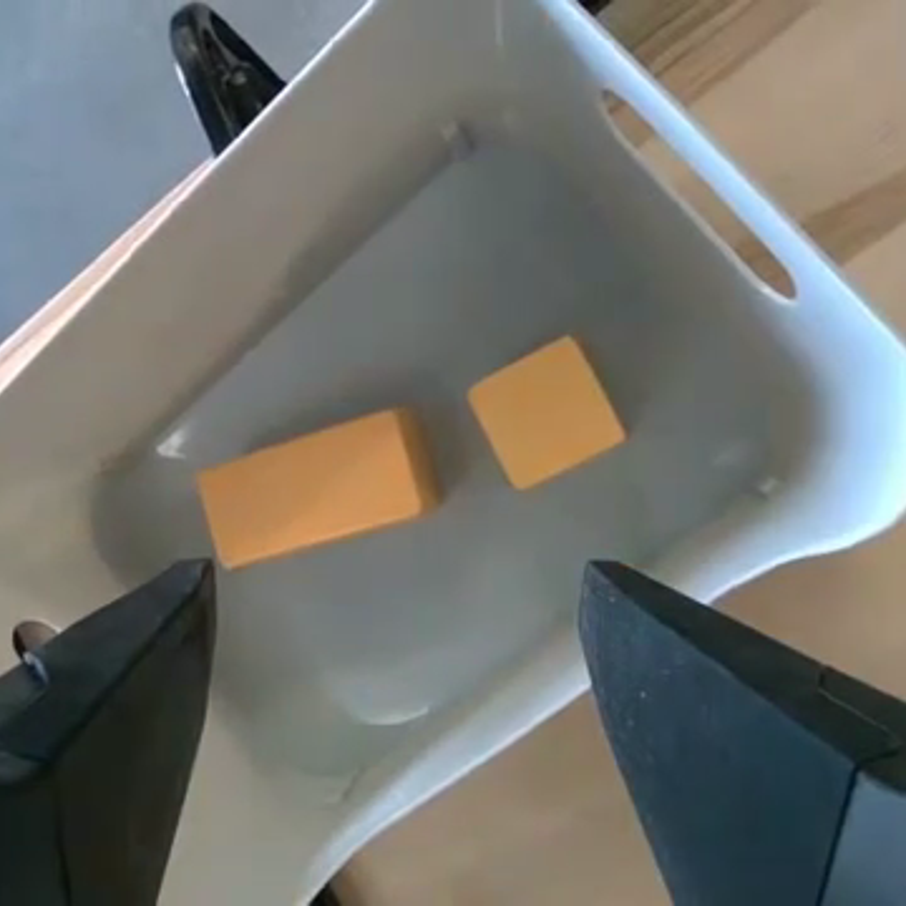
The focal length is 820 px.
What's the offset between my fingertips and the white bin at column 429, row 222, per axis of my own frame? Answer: right: 0.016 m / up: 0.039 m / forward: 0.153 m
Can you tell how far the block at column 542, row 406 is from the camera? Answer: 0.202 m
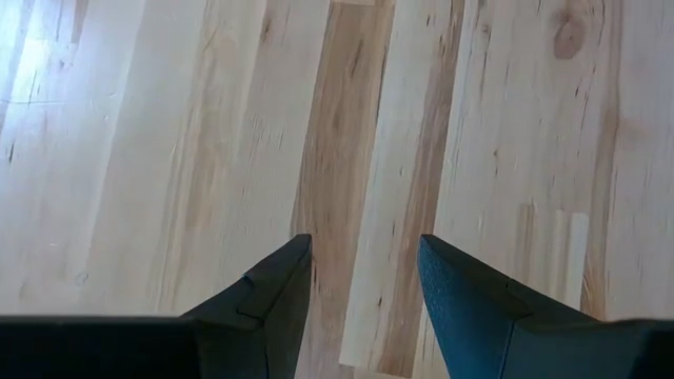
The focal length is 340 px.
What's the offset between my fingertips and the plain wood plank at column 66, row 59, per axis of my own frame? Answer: left: 0.209 m / up: 0.063 m / forward: 0.167 m
